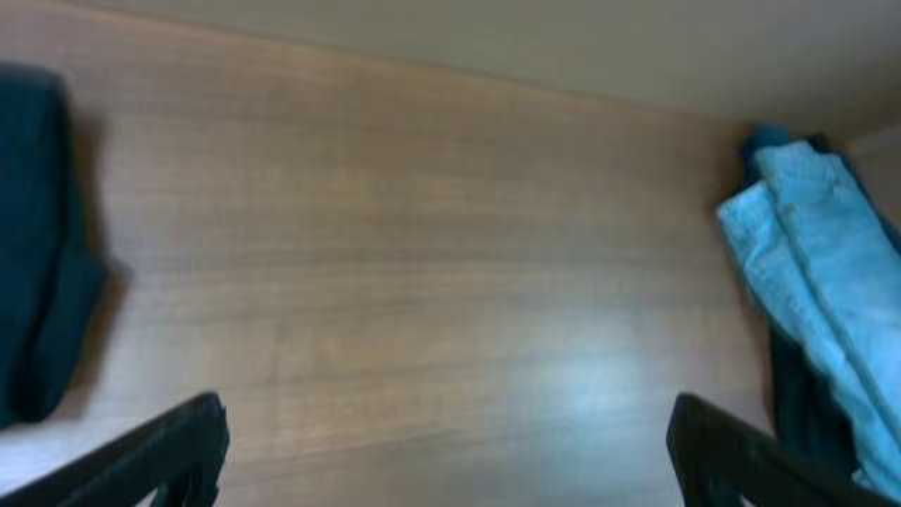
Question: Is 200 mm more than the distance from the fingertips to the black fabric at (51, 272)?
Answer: No

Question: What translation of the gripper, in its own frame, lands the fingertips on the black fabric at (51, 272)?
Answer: 261 mm left, 68 mm down, 188 mm forward

